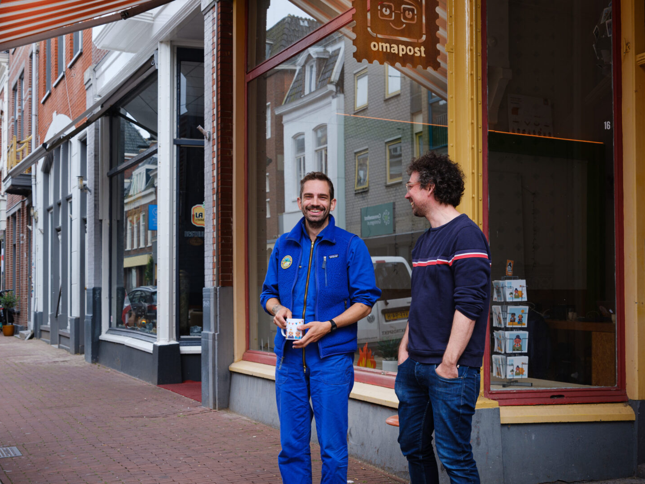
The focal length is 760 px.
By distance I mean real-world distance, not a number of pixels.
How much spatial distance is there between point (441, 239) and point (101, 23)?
5974 millimetres

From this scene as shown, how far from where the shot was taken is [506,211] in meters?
5.43

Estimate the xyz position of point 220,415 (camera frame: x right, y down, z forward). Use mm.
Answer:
(-1072, 1822, 7985)

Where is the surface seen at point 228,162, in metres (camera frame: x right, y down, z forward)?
(-1.03, -0.87, 8.35)

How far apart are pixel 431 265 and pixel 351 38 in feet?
11.4

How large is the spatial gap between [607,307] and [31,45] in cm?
2024

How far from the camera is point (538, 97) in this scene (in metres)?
5.72

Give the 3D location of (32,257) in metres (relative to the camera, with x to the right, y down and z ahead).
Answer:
(-8.10, 0.43, 21.26)

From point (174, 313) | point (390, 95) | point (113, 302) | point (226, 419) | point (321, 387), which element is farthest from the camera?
point (113, 302)

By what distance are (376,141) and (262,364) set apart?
2.69 meters

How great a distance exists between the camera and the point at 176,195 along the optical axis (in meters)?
10.8

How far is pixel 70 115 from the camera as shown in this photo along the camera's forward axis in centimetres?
1592

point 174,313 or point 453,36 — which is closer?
point 453,36

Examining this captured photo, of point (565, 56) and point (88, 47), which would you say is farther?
point (88, 47)

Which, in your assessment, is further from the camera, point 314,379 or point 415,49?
point 415,49

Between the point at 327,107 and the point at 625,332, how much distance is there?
11.0ft

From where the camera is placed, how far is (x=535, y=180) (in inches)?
222

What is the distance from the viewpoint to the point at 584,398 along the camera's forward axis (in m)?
5.21

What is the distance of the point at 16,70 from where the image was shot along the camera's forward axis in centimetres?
2429

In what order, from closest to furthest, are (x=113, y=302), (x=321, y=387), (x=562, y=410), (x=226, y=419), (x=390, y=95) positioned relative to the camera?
(x=321, y=387), (x=562, y=410), (x=390, y=95), (x=226, y=419), (x=113, y=302)

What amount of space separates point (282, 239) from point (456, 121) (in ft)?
5.34

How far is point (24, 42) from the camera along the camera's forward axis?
25.5 ft

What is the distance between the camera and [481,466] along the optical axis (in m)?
4.82
